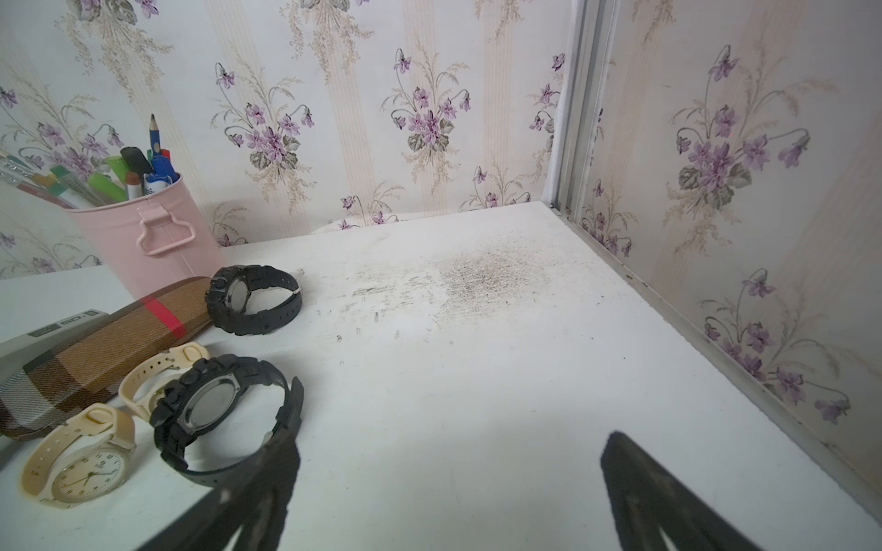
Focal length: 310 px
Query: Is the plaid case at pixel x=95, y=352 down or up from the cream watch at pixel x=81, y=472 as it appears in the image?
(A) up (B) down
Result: A
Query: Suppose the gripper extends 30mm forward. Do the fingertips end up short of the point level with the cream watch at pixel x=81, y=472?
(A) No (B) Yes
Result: B
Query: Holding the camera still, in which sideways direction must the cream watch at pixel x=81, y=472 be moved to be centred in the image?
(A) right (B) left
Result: A
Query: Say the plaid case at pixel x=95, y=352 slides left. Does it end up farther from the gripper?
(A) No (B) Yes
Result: B
